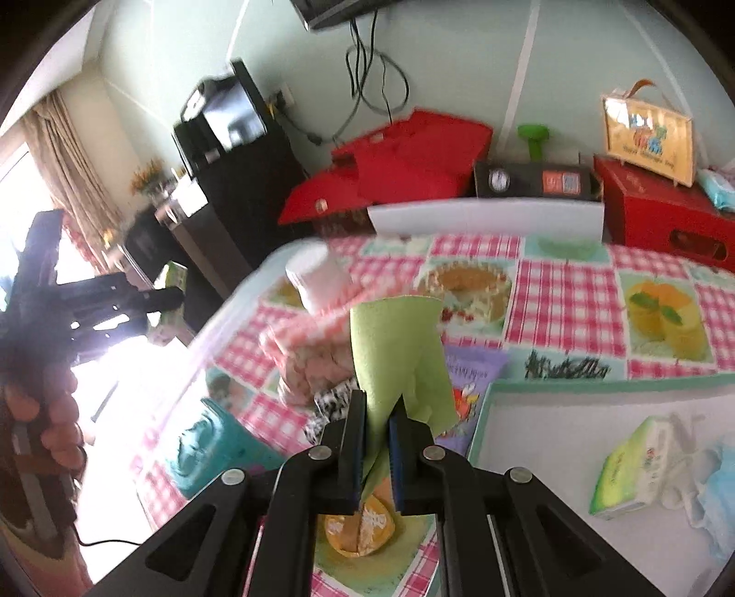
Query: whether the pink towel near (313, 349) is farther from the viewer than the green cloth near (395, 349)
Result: Yes.
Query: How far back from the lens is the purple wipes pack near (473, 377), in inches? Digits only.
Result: 8.2
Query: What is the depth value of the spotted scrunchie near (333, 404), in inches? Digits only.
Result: 8.2
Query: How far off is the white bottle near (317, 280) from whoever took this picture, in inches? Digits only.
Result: 10.2
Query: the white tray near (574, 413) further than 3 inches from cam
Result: Yes.
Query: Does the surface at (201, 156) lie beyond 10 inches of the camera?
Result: Yes.
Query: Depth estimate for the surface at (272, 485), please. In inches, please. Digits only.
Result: 2.7
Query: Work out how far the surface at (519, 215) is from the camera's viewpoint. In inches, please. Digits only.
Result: 13.4
